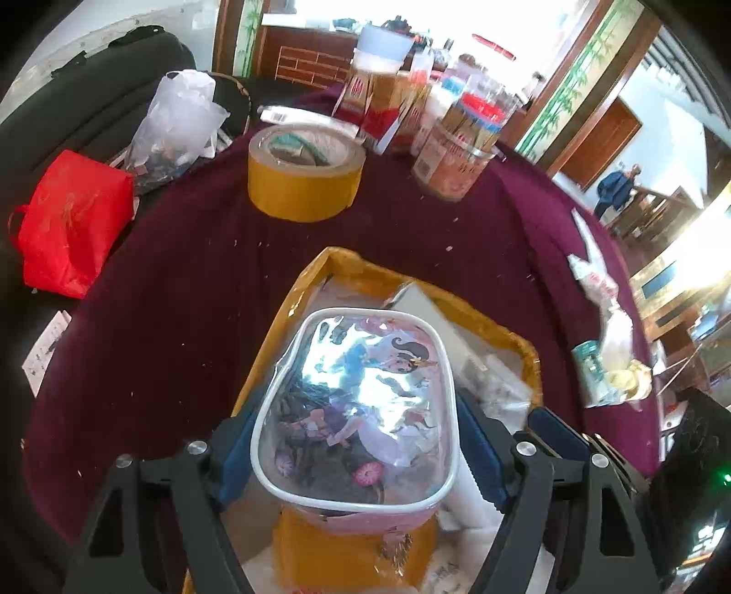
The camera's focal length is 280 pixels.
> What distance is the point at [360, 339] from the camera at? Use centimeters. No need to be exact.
12 cm
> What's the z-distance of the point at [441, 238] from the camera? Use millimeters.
277 mm
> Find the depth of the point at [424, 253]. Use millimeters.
258 mm
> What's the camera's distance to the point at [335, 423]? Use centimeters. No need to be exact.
10 cm
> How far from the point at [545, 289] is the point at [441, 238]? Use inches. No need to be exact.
6 in
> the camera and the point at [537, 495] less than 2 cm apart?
nope
